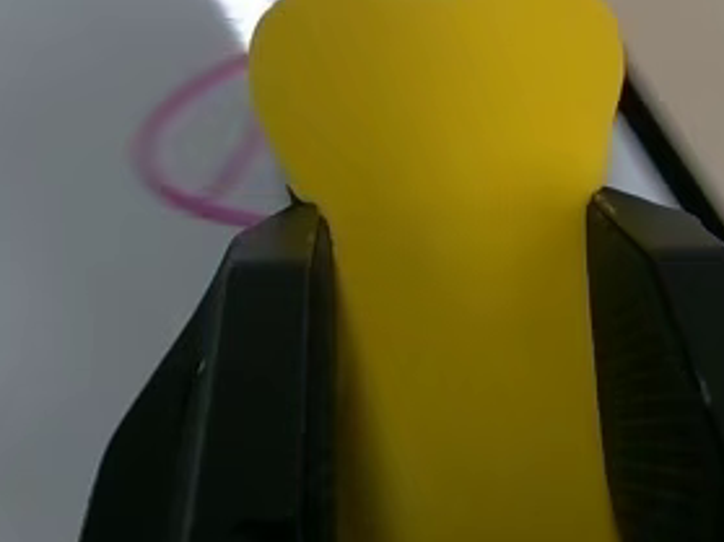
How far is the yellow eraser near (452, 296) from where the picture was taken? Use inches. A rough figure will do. The yellow eraser near (452, 296) sits about 4 inches away.
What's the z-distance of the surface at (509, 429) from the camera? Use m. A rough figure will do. The depth is 0.09 metres.
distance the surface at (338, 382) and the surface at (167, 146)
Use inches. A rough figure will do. Just about 2 inches.
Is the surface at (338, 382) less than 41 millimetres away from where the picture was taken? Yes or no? no
